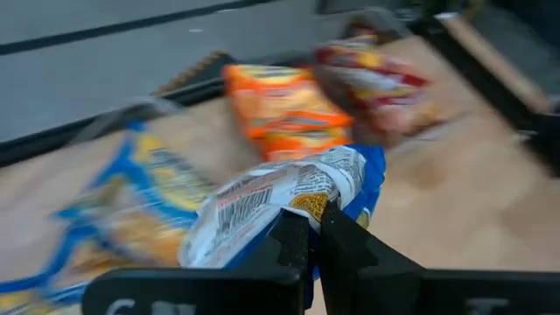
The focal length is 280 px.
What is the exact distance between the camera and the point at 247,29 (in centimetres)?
179.7

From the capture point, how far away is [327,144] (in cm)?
36.4

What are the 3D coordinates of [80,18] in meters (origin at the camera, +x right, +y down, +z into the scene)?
(-1.100, -0.773, 1.528)

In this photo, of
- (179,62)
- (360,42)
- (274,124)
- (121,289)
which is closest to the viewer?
(121,289)

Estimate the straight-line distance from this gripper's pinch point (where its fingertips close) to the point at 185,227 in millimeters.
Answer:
192

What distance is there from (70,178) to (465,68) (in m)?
0.750

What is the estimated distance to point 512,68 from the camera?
68.7 centimetres

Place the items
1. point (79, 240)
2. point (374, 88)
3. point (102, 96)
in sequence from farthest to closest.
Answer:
1. point (102, 96)
2. point (374, 88)
3. point (79, 240)

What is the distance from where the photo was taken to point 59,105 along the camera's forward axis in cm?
125.8

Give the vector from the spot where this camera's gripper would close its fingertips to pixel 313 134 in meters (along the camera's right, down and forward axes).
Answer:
(0.030, -0.053, 0.258)

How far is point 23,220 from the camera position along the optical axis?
0.999 feet

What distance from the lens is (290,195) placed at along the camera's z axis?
10.6 cm

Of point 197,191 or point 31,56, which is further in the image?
point 31,56

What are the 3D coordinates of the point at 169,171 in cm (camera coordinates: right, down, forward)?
(-11.4, 1.1, 28.4)

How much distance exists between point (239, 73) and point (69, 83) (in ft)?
4.516

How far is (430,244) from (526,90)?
0.513 metres

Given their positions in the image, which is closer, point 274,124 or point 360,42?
point 274,124

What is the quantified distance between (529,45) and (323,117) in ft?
10.577

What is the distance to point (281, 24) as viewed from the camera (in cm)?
189.2

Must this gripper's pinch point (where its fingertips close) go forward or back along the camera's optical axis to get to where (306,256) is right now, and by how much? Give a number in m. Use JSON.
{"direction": "back", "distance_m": 0.044}

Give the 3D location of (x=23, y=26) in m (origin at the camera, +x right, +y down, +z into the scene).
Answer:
(-1.306, -0.673, 1.415)

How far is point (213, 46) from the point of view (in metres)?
1.658

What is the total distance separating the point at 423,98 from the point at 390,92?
2.45 inches

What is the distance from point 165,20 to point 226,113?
1.575 metres

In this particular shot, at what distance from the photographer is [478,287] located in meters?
0.035

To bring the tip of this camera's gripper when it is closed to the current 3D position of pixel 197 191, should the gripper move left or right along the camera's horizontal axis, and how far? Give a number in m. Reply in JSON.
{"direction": "left", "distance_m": 0.095}

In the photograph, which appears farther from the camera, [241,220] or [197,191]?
[197,191]
